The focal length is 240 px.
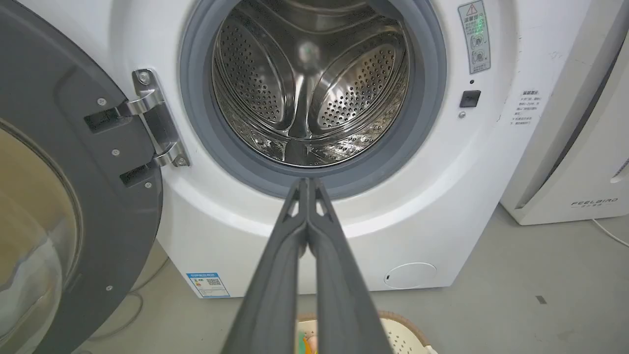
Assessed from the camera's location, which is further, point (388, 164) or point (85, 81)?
point (388, 164)

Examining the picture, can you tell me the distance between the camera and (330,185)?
16.10 inches

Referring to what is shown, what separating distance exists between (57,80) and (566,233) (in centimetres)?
113.2

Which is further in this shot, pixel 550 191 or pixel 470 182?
pixel 550 191

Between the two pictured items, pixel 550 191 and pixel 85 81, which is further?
pixel 550 191

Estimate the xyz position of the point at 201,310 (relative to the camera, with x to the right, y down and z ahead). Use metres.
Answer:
(-0.269, 0.345, 0.582)

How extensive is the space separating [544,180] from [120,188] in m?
0.93

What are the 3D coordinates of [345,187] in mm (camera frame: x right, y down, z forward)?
(56, 27, 397)

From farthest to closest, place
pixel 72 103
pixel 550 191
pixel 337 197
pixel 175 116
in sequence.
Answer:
pixel 550 191, pixel 337 197, pixel 175 116, pixel 72 103

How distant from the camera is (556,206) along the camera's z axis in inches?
25.17

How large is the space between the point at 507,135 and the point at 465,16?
17.0 centimetres

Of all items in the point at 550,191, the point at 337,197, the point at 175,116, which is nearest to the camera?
the point at 175,116

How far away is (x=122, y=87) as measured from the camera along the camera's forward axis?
28.4 centimetres

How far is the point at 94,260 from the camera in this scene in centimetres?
29.3

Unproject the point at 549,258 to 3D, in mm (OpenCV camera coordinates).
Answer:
(650, 239, 617)

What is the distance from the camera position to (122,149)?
0.898 feet

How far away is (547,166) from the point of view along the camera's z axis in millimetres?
601

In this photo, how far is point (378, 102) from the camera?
0.39m

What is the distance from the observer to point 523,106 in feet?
0.97

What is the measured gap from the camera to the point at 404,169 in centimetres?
38.1

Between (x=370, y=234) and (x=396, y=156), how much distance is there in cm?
15.7

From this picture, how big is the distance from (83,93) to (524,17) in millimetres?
464

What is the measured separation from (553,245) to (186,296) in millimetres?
1024
